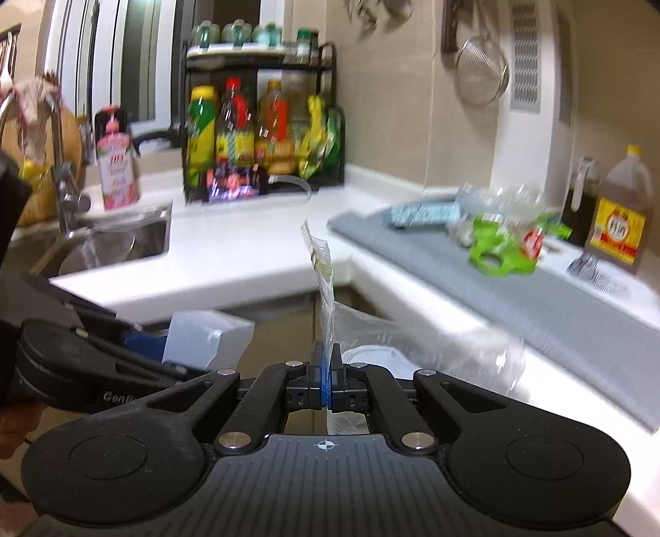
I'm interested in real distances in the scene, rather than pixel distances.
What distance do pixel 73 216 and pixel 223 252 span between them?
0.524 meters

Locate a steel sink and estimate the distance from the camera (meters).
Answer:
(118, 244), 0.491 meters

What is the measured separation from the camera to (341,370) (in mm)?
103

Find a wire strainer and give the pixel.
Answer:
(482, 74)

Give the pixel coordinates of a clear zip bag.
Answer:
(413, 344)

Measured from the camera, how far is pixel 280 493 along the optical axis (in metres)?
0.041

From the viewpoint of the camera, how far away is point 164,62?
695 mm

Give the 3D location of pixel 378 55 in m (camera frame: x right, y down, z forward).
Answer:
(0.114, -0.498, 0.600)

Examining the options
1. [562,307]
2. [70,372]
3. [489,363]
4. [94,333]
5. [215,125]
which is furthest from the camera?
[215,125]

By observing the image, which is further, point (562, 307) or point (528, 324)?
point (562, 307)

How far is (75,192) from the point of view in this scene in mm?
547

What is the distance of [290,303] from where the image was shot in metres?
0.414

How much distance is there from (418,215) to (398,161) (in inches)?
8.09

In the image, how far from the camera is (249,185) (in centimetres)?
69.8

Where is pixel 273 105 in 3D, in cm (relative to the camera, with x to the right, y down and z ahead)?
(-13.5, -39.4, 67.4)

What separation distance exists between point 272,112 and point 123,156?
15.76 inches

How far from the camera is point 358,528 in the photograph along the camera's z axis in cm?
3.4

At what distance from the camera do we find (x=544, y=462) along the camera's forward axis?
1.59 inches

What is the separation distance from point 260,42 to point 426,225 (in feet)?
1.978
